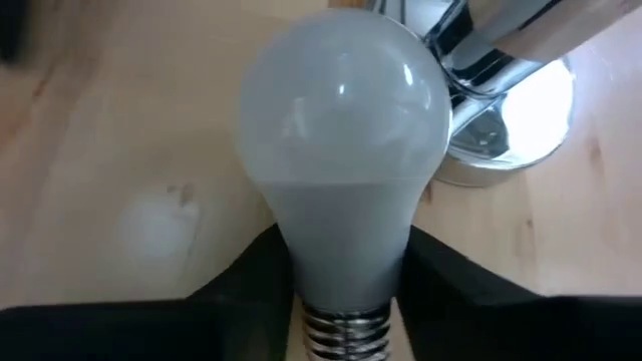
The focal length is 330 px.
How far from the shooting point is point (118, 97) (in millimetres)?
111

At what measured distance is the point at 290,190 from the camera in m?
0.074

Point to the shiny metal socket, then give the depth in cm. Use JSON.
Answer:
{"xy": [502, 119], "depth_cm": 12.5}

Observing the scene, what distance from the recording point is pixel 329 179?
71 millimetres

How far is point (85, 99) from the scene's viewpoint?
0.108 metres

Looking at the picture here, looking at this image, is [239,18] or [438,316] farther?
[239,18]

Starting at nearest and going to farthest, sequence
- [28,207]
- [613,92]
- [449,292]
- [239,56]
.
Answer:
1. [449,292]
2. [28,207]
3. [239,56]
4. [613,92]

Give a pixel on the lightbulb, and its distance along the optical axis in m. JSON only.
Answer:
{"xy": [345, 130], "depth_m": 0.069}

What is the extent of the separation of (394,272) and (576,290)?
0.323 ft

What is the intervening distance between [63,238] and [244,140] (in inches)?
2.66

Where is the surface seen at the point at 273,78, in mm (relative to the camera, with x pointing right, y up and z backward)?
(-10, 22, -71)

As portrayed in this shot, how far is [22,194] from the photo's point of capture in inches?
3.85

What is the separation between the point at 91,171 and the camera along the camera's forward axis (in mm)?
103

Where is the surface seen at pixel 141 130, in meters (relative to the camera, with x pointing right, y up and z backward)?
(-0.060, 0.017, -0.110)

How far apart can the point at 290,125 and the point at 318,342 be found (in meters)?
0.058

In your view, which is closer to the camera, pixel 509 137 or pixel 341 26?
pixel 341 26

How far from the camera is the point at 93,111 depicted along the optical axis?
0.354 feet

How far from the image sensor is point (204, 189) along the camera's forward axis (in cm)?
11.0

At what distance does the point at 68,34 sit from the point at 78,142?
0.040 meters
